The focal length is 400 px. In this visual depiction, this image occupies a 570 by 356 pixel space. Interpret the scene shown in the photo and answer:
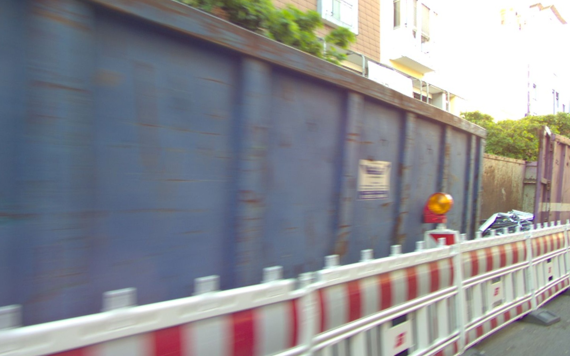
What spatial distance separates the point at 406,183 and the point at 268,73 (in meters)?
2.11

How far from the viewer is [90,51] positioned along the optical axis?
1390 millimetres

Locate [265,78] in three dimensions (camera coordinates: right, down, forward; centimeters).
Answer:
(-12, -52, 219)

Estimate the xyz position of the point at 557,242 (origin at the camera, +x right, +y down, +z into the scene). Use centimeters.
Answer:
(411, 96, 643)

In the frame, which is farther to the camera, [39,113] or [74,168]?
[74,168]

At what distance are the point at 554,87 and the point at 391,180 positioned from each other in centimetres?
4555

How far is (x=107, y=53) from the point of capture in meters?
1.33

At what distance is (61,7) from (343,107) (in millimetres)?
1926

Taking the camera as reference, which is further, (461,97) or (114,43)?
(461,97)

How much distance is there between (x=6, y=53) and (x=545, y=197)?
827cm

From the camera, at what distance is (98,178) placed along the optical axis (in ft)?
4.53

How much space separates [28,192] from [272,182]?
129 centimetres

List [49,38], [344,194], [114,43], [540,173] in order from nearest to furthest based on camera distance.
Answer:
[49,38] < [114,43] < [344,194] < [540,173]

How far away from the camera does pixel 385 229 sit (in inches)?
135

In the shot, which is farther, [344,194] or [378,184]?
[378,184]

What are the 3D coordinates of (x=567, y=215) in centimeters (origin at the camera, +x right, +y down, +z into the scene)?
(557, 74, 846)

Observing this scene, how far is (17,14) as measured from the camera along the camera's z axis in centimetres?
119

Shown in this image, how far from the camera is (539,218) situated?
21.5 feet

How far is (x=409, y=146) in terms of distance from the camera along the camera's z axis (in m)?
3.61

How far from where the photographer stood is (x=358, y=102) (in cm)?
287

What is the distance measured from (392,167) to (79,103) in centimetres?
272

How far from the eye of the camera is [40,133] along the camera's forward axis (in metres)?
1.26

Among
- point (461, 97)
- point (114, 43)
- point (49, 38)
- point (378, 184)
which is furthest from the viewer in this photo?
point (461, 97)
